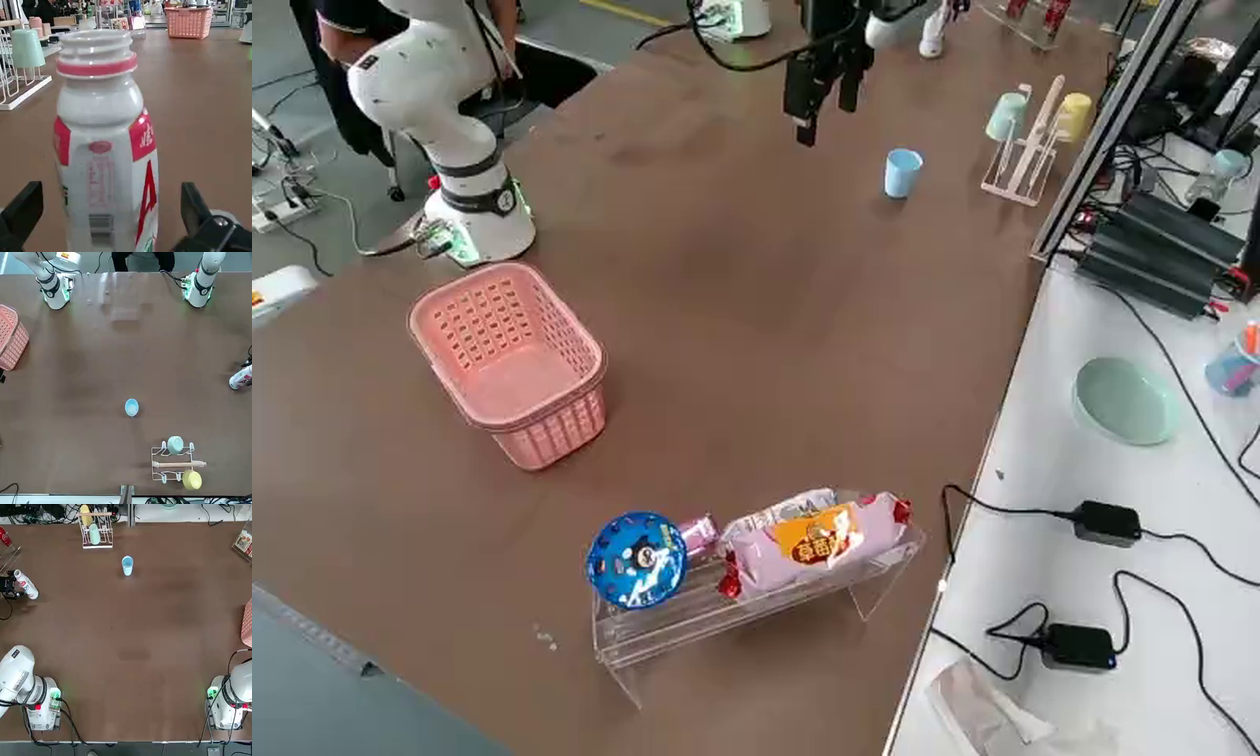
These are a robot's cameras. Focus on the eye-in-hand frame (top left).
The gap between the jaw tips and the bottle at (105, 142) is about 5.8cm.
